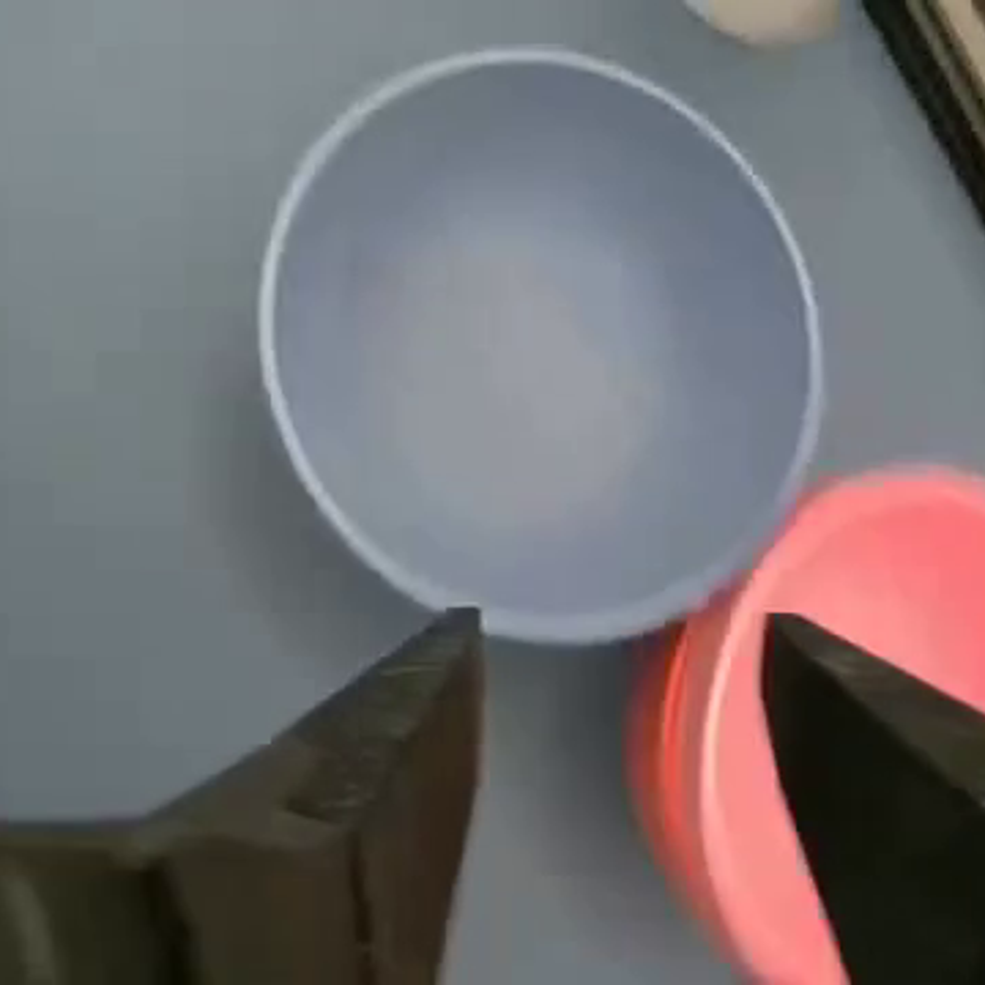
Input: Is the grey-blue bowl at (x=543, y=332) inside 4.9 inches of the manipulator's finger tips? (Y/N)
Output: N
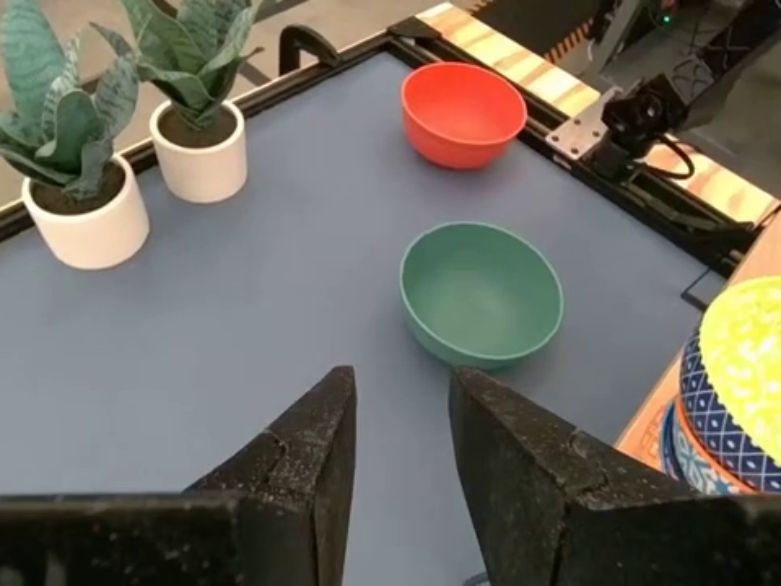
Input: Is the blue-rimmed bowl at (x=728, y=445) inside 10 inches of the manipulator's finger tips? (Y/N)
Output: Y
